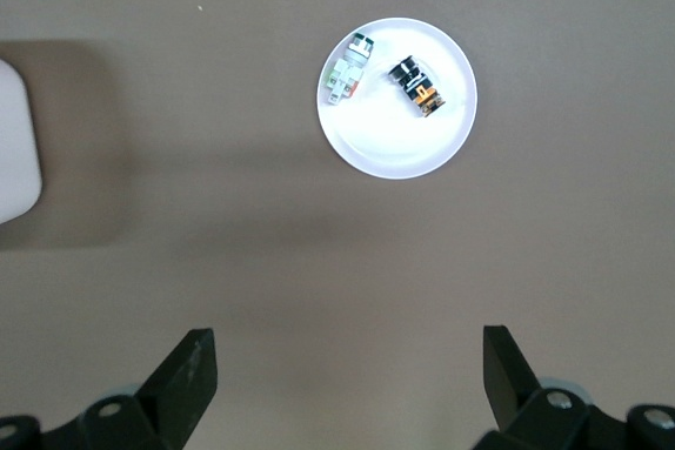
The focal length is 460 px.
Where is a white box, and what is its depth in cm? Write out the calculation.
Position in the image: (14, 150)
Endpoints: (21, 75), (21, 215)
Span in the image = 215 − 75 = 140 px
True span ≈ 16.7 cm
Depth = focal length × true span / span in the image = 460 × 16.7 / 140 = 54.9 cm
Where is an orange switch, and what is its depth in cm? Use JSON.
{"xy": [419, 87], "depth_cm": 50.7}
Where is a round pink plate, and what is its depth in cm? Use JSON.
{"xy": [394, 142], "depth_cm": 55.1}
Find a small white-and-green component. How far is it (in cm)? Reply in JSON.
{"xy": [349, 74], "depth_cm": 50.8}
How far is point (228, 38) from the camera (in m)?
0.538
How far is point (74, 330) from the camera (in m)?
0.600
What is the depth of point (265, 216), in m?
0.572
